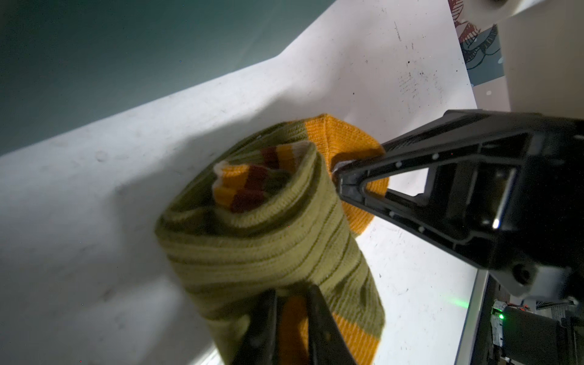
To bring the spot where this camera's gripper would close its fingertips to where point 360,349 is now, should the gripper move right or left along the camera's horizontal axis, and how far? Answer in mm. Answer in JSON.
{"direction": "right", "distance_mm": 30}

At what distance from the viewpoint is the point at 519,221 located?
8.4 cm

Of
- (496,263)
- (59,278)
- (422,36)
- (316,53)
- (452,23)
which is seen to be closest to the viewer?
(59,278)

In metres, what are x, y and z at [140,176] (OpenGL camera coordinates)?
(-0.060, 0.001, -0.082)

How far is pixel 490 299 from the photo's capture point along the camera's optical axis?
0.301 metres

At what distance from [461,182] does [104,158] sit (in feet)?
0.496

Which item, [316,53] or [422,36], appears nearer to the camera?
[316,53]

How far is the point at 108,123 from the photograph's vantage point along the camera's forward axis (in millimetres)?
77

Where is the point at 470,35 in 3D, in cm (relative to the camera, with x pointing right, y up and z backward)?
(34.3, 25.6, -39.1)

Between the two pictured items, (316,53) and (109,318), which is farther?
(316,53)

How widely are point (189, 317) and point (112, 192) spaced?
59 millimetres

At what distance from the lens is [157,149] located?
0.282ft

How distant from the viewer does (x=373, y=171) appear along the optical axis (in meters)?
0.102

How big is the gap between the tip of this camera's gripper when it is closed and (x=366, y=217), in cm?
6.1

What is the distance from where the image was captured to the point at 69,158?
71 mm

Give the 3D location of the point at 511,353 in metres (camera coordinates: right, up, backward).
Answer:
(0.289, -0.215, -0.268)

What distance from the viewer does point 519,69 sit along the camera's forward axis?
10.0 cm

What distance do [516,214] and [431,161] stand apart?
0.036 meters

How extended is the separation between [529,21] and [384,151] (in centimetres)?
7.4

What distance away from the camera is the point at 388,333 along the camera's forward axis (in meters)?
0.169

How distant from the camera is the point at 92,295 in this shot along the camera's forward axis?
0.073 meters

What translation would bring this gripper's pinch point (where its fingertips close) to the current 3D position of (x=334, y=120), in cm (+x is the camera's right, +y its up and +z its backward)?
(2.3, 7.9, -1.1)

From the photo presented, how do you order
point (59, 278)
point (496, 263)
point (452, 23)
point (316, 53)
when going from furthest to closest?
point (452, 23)
point (316, 53)
point (496, 263)
point (59, 278)

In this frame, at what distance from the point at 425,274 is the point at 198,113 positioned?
0.812 feet

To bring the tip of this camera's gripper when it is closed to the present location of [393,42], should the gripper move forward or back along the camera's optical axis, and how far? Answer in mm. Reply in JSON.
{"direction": "forward", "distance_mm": 124}

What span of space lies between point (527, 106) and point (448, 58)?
0.933ft

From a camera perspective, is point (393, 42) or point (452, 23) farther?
point (452, 23)
